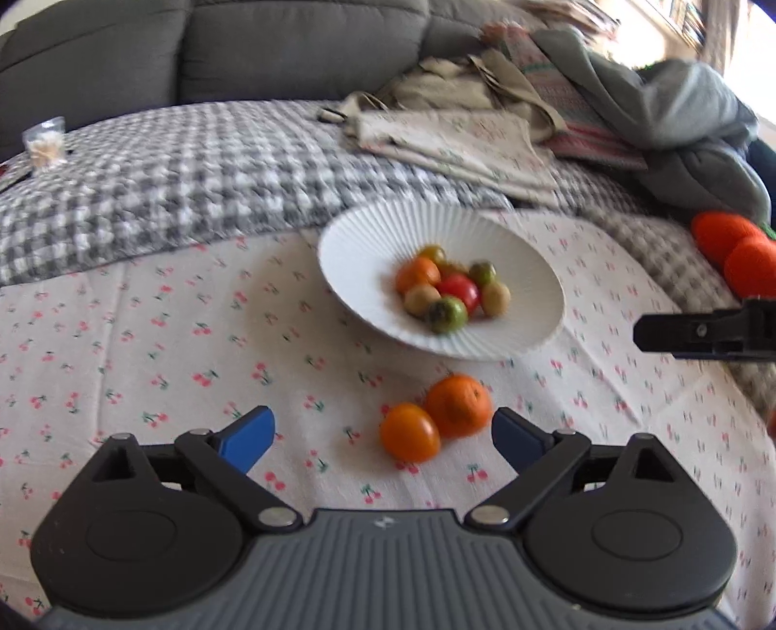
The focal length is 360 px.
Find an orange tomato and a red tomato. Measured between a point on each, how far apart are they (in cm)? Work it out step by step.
Orange tomato: pixel (416, 272), depth ≈ 29.3 cm
Red tomato: pixel (456, 285), depth ≈ 28.5 cm
Gap in the image plane ≈ 3.4 cm
Depth gap = 29.3 - 28.5 = 0.8 cm
Total distance = √(gap in the image plane² + depth gap²) = √(3.4² + 0.8²) = 3.5 cm
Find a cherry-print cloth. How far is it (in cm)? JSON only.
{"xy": [160, 346], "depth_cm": 24.1}
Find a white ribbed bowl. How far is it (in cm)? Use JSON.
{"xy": [362, 248], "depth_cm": 32.0}
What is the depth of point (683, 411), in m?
0.258
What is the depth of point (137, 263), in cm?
29.7
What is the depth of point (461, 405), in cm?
20.8
